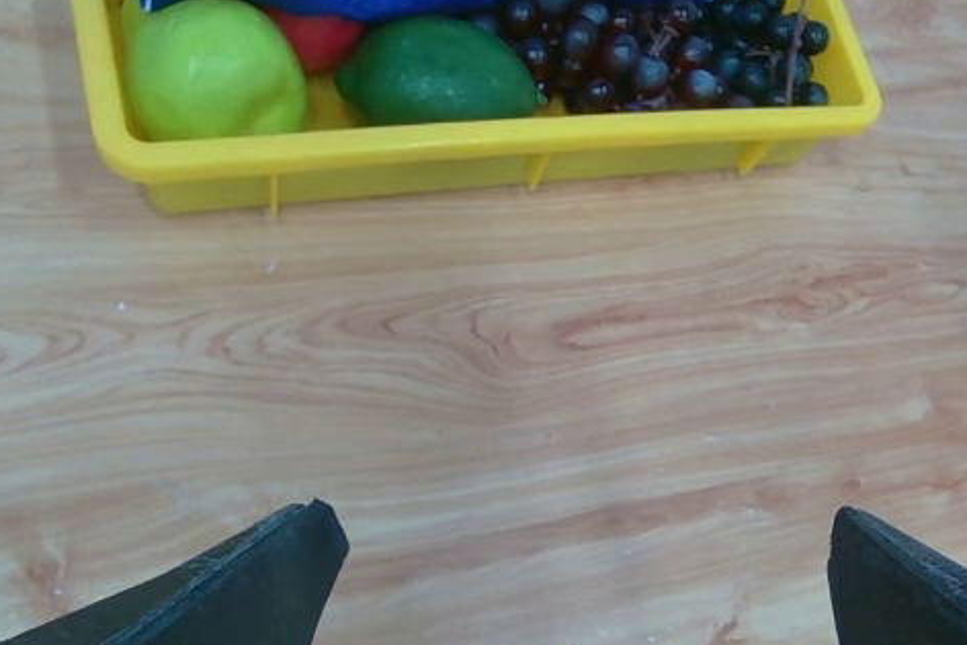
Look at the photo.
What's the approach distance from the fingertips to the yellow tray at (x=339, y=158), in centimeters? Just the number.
22.8
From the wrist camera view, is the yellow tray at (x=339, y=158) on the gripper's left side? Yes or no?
Yes.
